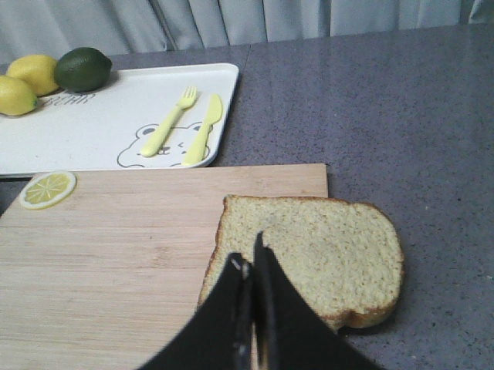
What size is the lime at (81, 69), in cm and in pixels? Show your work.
Physical size ≈ 8.0 cm
Endpoints: (55, 69), (109, 69)
Size in the image = 109 - 55 = 54 px
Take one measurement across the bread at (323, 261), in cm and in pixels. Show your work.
Physical size ≈ 13.9 cm
Endpoints: (216, 241), (401, 276)
Size in the image = √((401 - 216)² + (276 - 241)²) = 188 px
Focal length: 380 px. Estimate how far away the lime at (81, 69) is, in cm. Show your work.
Distance from the camera = focal length · physical size / size in the image = 380 · 8.0 / 54 = 56.3 cm
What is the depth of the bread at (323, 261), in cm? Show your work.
Distance from the camera = focal length · physical size / size in the image = 380 · 13.9 / 188 = 28.1 cm
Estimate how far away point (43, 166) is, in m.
0.472
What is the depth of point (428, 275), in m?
0.298
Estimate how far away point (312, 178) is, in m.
0.374
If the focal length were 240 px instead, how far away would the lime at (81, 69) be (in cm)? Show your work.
Distance from the camera = focal length · physical size / size in the image = 240 · 8.0 / 54 = 35.6 cm
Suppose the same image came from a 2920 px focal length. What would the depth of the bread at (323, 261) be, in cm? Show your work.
Distance from the camera = focal length · physical size / size in the image = 2920 · 13.9 / 188 = 215.9 cm
